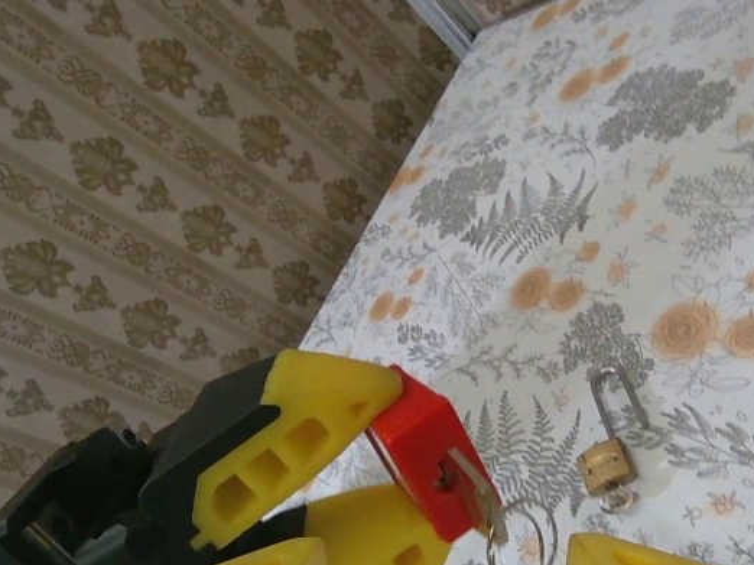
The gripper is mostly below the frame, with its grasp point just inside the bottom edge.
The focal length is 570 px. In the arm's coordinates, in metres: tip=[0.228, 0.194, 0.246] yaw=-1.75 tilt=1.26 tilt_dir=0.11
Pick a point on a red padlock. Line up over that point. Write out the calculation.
Red padlock: pixel (418, 437)
Where the gripper would land: below the picture
Error right in the picture ≈ -0.025 m
Error up in the picture ≈ 0.042 m
Picture right, in the arm's axes = (cos(yaw), sin(yaw)) = (cos(-1.75), sin(-1.75)) = (-0.178, -0.984)
Picture up, in the arm's axes = (-sin(yaw), cos(yaw)) = (0.984, -0.178)
Move = error right × picture right + error up × picture up = -0.025 × (-0.178, -0.984) + 0.042 × (0.984, -0.178) = (0.046, 0.017) m
Goal = tip + move = (0.228, 0.194) + (0.046, 0.017) = (0.274, 0.211) m
Distance to move = √(0.046² + 0.017²) = 0.049 m
Lined up already (within 0.02 m)? 0.049 ≥ 0.02, so no
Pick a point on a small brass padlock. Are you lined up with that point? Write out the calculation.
Small brass padlock: pixel (607, 468)
Where the gripper would land: below the picture
Error right in the picture ≈ -0.068 m
Error up in the picture ≈ 0.127 m
Picture right, in the arm's axes = (cos(yaw), sin(yaw)) = (cos(-1.75), sin(-1.75)) = (-0.178, -0.984)
Picture up, in the arm's axes = (-sin(yaw), cos(yaw)) = (0.984, -0.178)
Move = error right × picture right + error up × picture up = -0.068 × (-0.178, -0.984) + 0.127 × (0.984, -0.178) = (0.137, 0.044) m
Goal = tip + move = (0.228, 0.194) + (0.137, 0.044) = (0.365, 0.238) m
Distance to move = √(0.137² + 0.044²) = 0.144 m
Lined up (within 0.02 m)? 0.144 ≥ 0.02, so no
